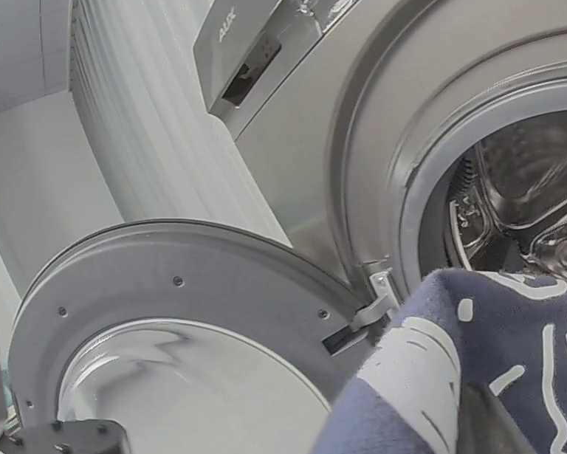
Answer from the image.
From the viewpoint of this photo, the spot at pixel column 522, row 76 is 156 millimeters away.
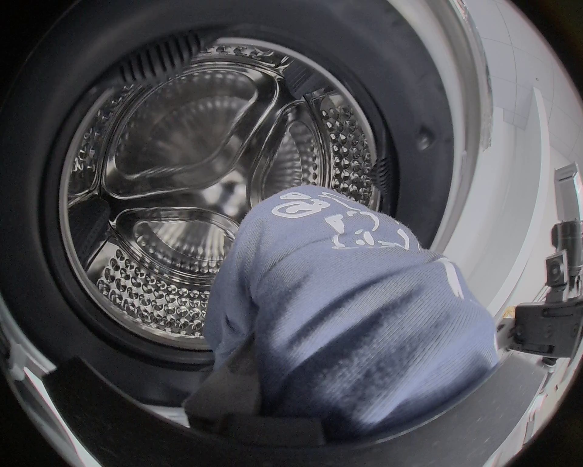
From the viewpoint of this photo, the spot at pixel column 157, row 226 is 266 millimeters away.
